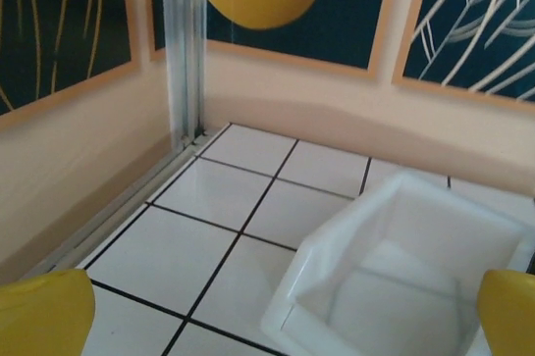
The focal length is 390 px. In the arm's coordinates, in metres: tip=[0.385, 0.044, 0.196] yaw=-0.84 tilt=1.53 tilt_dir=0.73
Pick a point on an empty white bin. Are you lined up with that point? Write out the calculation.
Empty white bin: at (407, 272)
Going straight down, the gripper lands: below the picture
Offset right in the picture ≈ 0.133 m
Offset up in the picture ≈ 0.186 m
Picture right, in the arm's axes = (cos(yaw), sin(yaw)) = (cos(-0.84), sin(-0.84)) = (0.667, -0.745)
Picture up, in the arm's axes = (-sin(yaw), cos(yaw)) = (0.745, 0.667)
Move = offset right · picture right + offset up · picture up = 0.133 · (0.667, -0.745) + 0.186 · (0.745, 0.667) = (0.227, 0.025) m
Goal = tip + move = (0.385, 0.044) + (0.227, 0.025) = (0.612, 0.069) m
Length of the move = √(0.227² + 0.025²) = 0.228 m
Lined up (within 0.02 m)? 0.228 ≥ 0.02, so no
